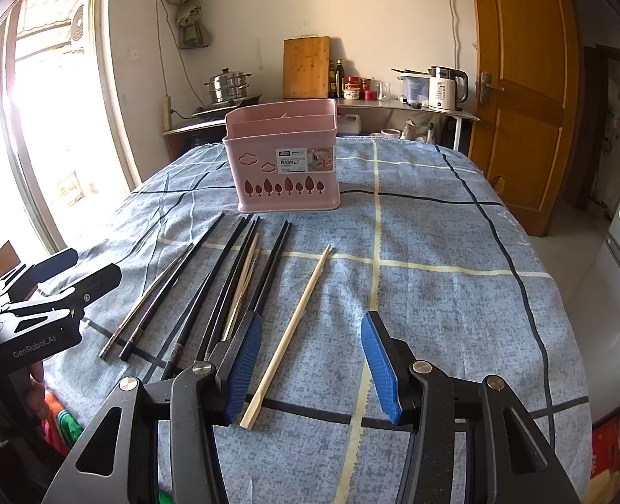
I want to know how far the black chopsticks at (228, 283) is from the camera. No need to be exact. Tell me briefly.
Roughly 25 centimeters.
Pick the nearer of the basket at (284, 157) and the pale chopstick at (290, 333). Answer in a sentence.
The pale chopstick is nearer.
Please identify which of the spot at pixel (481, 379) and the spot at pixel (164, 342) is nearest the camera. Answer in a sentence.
It looks like the spot at pixel (481, 379) is nearer.
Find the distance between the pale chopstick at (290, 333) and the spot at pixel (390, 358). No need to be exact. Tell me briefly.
Approximately 13 centimeters.
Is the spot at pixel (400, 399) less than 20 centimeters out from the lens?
yes
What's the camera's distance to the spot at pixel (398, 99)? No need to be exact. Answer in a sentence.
Its depth is about 136 centimeters.
